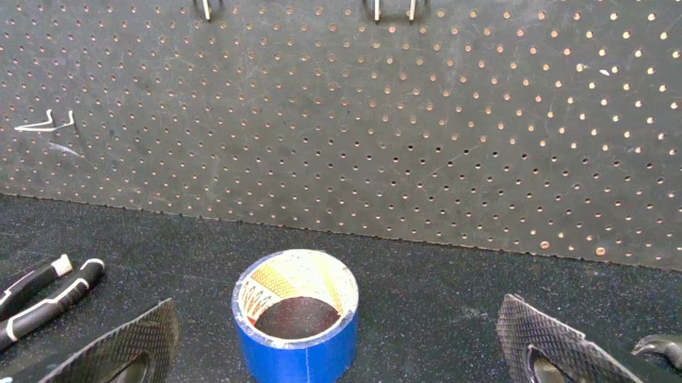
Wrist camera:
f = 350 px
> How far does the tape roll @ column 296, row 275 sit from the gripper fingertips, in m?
0.187 metres
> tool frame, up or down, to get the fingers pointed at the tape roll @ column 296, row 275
down
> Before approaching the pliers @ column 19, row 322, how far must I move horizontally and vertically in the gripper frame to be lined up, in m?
left 0.244 metres, down 0.136 metres
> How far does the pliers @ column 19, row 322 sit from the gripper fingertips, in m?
0.299 metres
